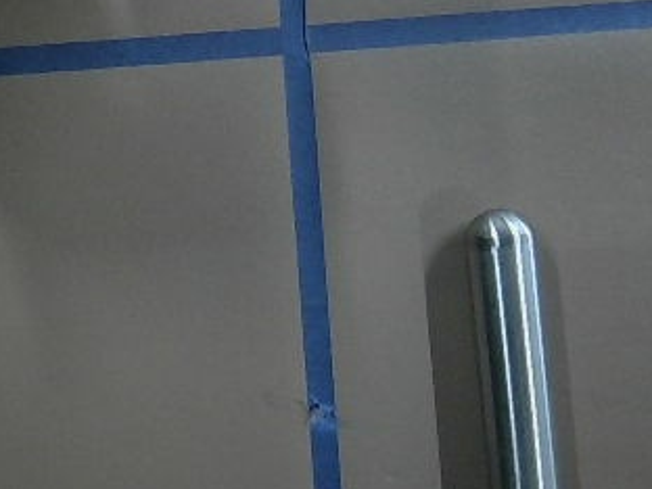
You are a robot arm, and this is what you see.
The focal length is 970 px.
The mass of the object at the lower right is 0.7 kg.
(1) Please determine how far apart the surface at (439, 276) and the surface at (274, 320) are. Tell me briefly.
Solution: 0.061 m
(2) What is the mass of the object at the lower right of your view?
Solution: 0.7 kg
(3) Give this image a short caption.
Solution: Shiny metal rod beside blue tape lines
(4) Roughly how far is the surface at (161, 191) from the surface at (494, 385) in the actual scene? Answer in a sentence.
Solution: They're about 0.133 m apart.
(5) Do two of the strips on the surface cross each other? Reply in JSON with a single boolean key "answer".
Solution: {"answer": true}
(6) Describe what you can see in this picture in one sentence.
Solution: A shiny metal rod with a rounded end is at the lower right of a grey-brown surface marked with crossing lines of blue tape.
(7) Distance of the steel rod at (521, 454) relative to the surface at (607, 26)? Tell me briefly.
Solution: Looks like 0.152 m.
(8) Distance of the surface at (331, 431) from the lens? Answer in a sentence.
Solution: It's 0.351 m away.
